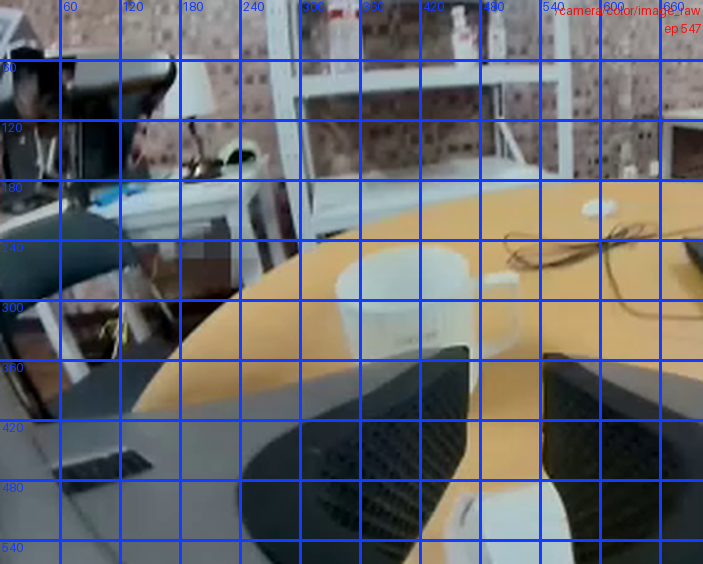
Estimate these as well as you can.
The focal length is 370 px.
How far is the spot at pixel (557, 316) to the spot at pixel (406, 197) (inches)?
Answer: 37.4
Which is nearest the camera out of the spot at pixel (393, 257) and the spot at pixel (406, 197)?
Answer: spot at pixel (393, 257)
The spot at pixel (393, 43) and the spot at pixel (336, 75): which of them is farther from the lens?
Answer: spot at pixel (393, 43)
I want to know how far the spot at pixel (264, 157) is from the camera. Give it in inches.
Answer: 59.0
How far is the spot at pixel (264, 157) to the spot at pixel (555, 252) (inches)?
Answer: 51.6
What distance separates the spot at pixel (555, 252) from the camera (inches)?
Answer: 16.5
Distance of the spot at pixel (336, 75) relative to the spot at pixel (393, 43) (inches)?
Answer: 26.9
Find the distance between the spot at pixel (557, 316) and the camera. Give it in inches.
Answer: 12.5
